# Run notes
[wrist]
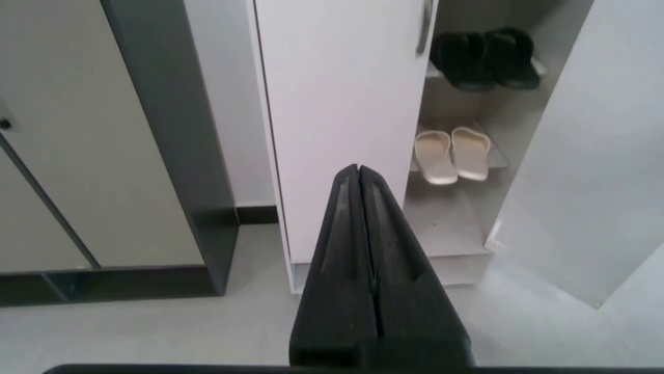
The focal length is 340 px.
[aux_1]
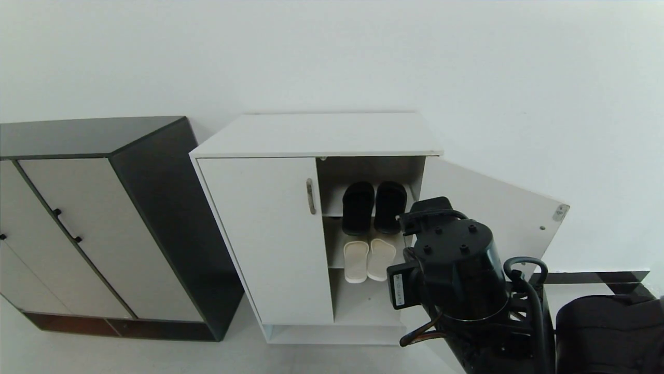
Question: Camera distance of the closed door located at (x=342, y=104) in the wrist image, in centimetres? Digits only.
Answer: 53.0

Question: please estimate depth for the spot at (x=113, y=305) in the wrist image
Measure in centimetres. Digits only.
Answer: 85.6

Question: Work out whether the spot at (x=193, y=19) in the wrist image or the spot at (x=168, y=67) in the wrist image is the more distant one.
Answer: spot at (x=193, y=19) in the wrist image

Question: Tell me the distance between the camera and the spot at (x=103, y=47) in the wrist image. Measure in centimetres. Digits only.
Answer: 45.9

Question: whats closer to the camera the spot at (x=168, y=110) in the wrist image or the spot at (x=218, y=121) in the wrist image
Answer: spot at (x=168, y=110) in the wrist image

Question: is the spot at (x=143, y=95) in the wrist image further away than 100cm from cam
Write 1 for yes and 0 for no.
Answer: 0

